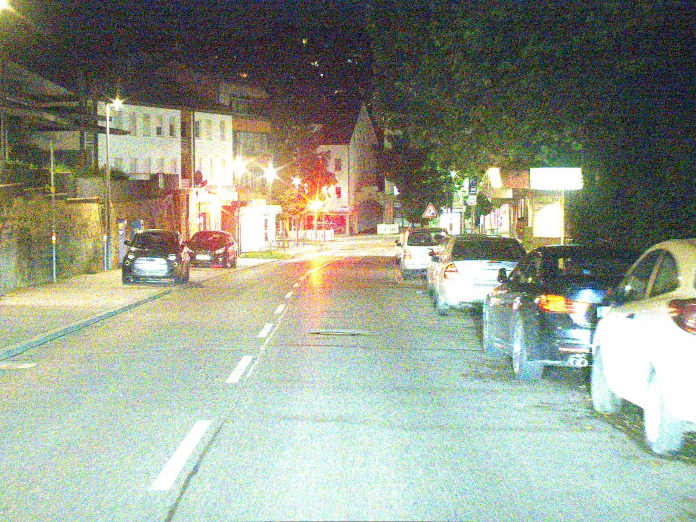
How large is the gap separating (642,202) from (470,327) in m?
8.77

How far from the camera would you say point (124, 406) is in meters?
13.4

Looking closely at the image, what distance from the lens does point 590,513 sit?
326 inches

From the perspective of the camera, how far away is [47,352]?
19.5 meters

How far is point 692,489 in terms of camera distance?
30.0 ft

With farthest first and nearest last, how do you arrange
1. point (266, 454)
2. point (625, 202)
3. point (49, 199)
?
point (49, 199) → point (625, 202) → point (266, 454)

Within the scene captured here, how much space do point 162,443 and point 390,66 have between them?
107ft

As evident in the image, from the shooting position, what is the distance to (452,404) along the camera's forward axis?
13322mm

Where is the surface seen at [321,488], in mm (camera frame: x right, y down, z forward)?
(-158, 1353, 8913)

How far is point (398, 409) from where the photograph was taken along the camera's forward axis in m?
12.8

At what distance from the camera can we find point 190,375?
52.7 ft

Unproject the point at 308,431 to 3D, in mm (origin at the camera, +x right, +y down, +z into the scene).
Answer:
(-300, 1287, 11345)

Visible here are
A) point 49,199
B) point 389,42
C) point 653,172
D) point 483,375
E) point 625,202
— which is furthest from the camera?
point 389,42

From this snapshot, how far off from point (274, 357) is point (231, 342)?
254 cm

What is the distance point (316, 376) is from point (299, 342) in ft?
15.4

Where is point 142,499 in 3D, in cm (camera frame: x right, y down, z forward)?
(-118, 136, 854)

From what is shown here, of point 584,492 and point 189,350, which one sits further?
point 189,350

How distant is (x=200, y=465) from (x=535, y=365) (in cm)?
602

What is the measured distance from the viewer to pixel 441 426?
11874mm

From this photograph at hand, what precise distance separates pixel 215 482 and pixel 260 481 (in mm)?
275

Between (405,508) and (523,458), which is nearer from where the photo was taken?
(405,508)

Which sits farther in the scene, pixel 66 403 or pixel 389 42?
pixel 389 42

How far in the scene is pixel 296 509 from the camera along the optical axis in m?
8.24
